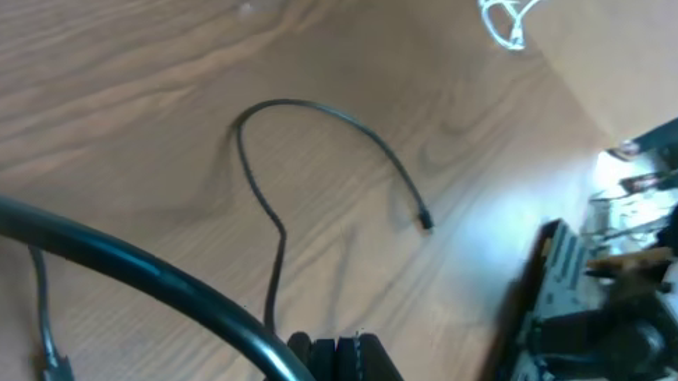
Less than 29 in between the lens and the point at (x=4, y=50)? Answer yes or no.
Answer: Yes.
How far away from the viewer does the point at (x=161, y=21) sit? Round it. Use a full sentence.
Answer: Seen from the camera, the point at (x=161, y=21) lies at a depth of 15 in.
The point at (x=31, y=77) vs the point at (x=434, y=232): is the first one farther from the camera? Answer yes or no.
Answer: No.
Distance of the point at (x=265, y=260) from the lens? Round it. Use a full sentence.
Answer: Relative to the camera, the point at (x=265, y=260) sits at a depth of 14 in.
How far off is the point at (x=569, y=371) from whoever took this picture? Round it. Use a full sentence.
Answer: The range from the camera to the point at (x=569, y=371) is 16 in.
